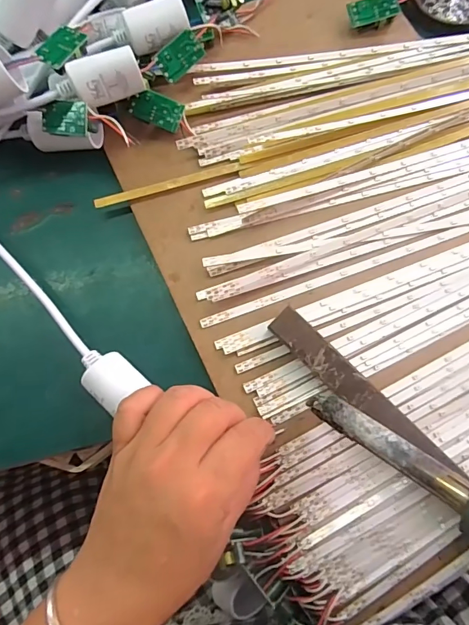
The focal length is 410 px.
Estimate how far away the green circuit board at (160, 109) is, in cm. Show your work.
Opposite edges: (130, 99), (182, 122)
Actual span ≈ 4.1 cm
Apparent span = sqrt((182 - 130)^2 + (122 - 99)^2) = 57 px
Distance = focal length * actual span / apparent span = 410 * 4.1 / 57 = 29.5 cm
